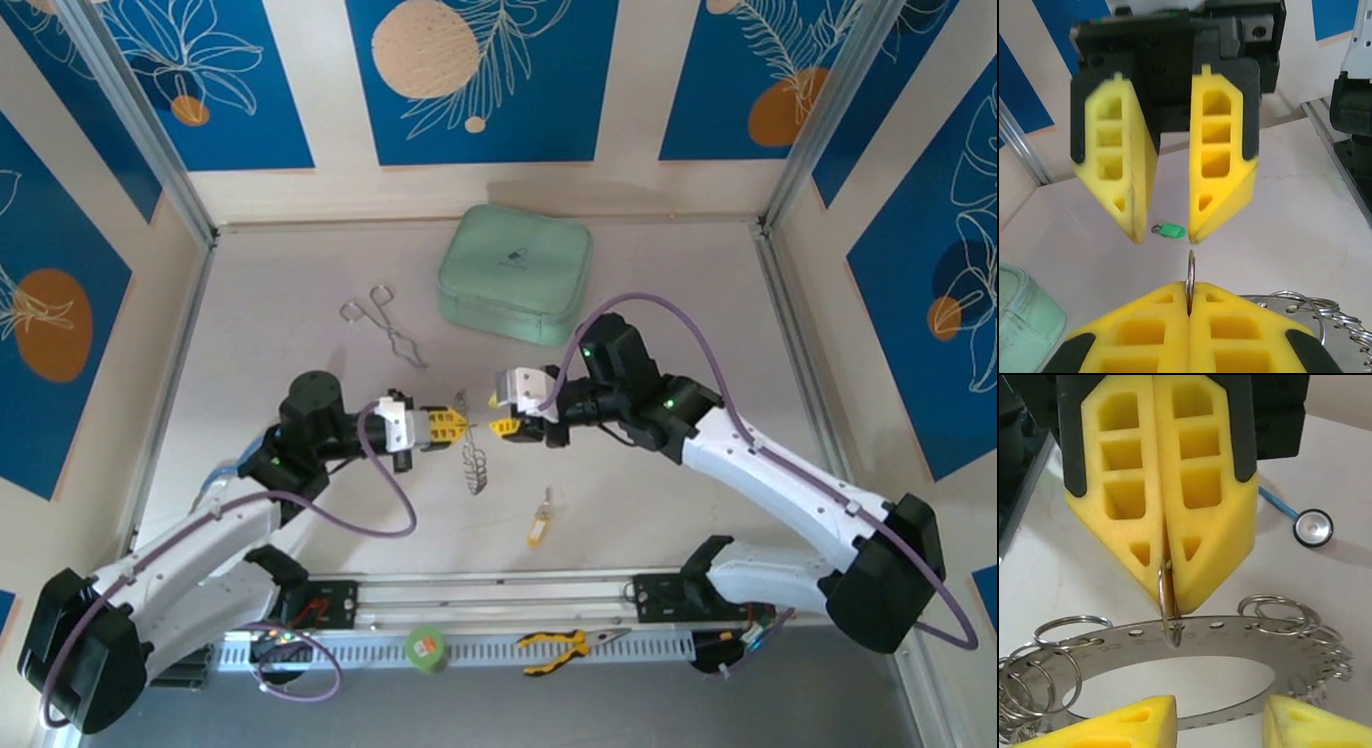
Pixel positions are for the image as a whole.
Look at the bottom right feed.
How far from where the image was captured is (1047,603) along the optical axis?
0.352m

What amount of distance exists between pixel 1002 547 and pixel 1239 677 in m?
0.244

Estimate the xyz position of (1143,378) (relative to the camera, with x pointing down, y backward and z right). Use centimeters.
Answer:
(-4.9, -11.1, -1.1)

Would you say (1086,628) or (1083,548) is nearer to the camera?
(1086,628)

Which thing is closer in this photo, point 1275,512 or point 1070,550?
point 1070,550

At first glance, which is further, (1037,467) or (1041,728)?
(1037,467)

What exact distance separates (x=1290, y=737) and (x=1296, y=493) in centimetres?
46.9

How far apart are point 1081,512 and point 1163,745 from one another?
61 millimetres

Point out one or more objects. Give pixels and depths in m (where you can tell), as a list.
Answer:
- keyring [1197,664]
- blue stem [1278,503]: 0.479 m

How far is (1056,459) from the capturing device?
459mm

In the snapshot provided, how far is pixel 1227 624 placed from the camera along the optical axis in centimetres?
10.8

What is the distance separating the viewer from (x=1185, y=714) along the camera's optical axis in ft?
1.039

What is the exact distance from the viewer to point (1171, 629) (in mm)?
108

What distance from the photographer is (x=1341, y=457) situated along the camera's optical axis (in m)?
0.575

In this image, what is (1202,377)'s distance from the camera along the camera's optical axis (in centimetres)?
10.9

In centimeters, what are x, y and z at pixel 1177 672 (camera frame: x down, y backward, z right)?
(9.3, -33.6, -0.6)

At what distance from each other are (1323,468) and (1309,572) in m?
0.192

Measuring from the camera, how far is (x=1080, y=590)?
1.200ft
